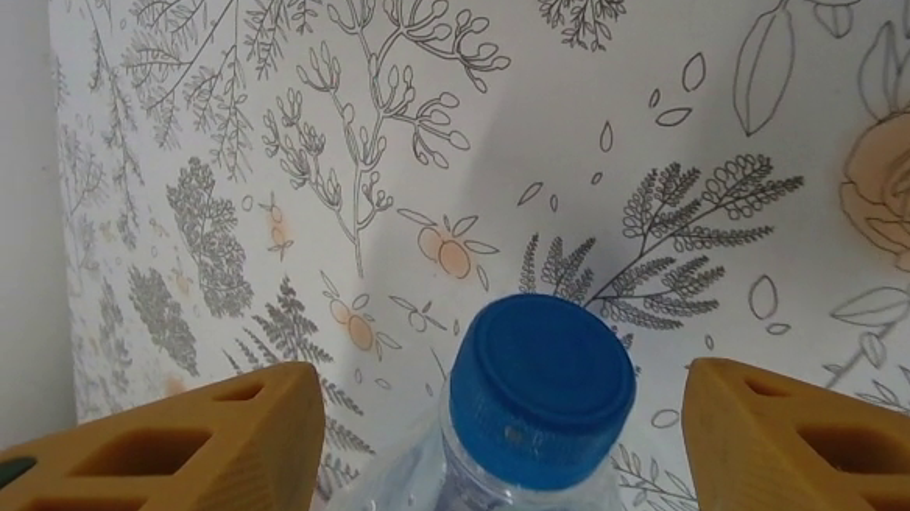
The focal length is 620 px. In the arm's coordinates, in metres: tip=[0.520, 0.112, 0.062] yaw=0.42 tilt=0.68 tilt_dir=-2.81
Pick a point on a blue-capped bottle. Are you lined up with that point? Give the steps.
Blue-capped bottle: at (541, 380)
Going straight down, the gripper lands at: (557, 344)
Error right in the picture ≈ 0.000 m
Error up in the picture ≈ -0.004 m
Picture right, in the arm's axes = (cos(yaw), sin(yaw)) = (cos(0.42), sin(0.42)) = (0.913, 0.408)
Picture up, in the arm's axes = (-sin(yaw), cos(yaw)) = (-0.408, 0.913)
Move = error right × picture right + error up × picture up = 0.000 × (0.913, 0.408) + (-0.004) × (-0.408, 0.913) = (0.002, -0.004) m
Goal = tip + move = (0.520, 0.112) + (0.002, -0.004) = (0.522, 0.108) m
Distance to move = √(0.002² + (-0.004)²) = 0.004 m
Lined up (within 0.02 m)? 0.004 < 0.02, so yes
